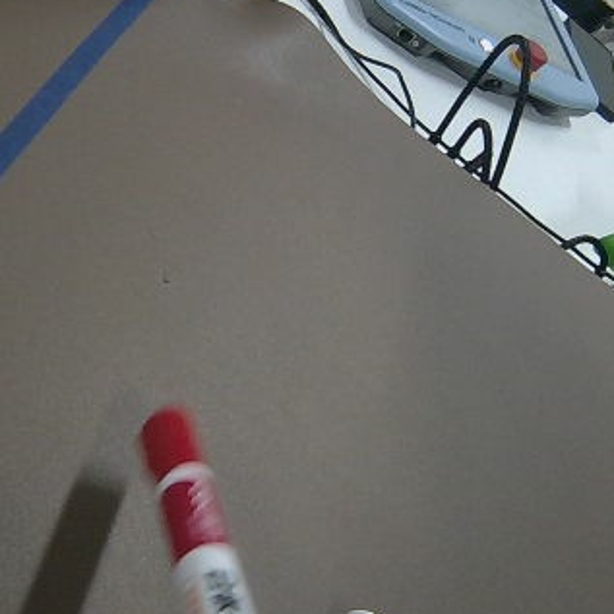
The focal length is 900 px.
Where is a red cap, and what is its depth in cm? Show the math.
Pixel: (167, 436)
Edges: (144, 448), (195, 434)
Span in pixels = sqrt((195 - 144)^2 + (448 - 434)^2) = 53 px
Actual span ≈ 1.5 cm
Distance = focal length * actual span / span in pixels = 900 * 1.5 / 53 = 25.5 cm
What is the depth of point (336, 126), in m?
0.460
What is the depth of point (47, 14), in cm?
37.6
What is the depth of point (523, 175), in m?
0.805
